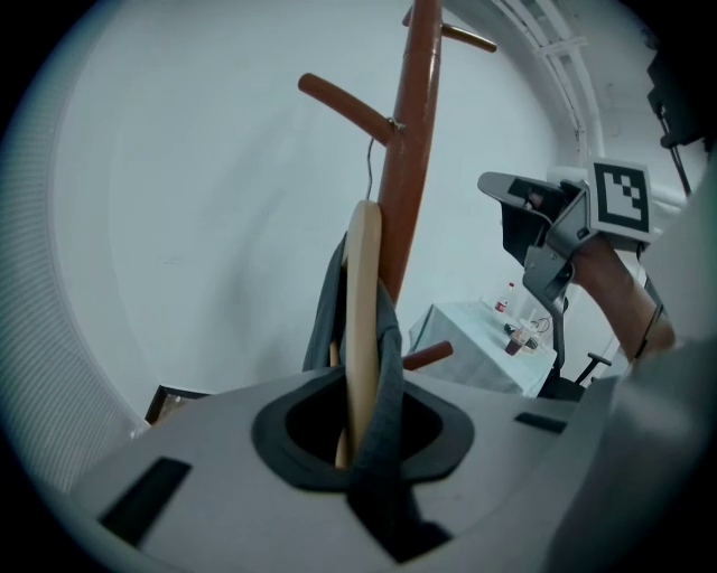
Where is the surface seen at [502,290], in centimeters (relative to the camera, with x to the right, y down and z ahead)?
(104.4, 3.2, 103.1)

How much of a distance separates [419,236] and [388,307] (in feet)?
2.135

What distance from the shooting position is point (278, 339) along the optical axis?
0.626m

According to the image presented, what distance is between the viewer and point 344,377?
0.087m

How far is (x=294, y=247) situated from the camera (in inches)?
20.41

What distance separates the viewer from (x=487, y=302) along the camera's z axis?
108.1 centimetres

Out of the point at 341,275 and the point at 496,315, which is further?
the point at 496,315

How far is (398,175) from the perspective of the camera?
97 mm

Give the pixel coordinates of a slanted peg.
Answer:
(343, 102)

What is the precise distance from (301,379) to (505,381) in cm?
81.3

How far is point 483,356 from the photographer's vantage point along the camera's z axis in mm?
609

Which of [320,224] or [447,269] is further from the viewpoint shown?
[447,269]

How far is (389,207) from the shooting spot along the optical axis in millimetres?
105

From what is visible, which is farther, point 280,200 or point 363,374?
point 280,200

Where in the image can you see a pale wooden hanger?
(362,312)

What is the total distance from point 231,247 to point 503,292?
154.9cm

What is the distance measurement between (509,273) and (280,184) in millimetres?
1464

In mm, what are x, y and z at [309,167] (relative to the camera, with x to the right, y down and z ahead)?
(-154, -358, 434)

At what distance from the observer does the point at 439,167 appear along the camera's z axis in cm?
56.3
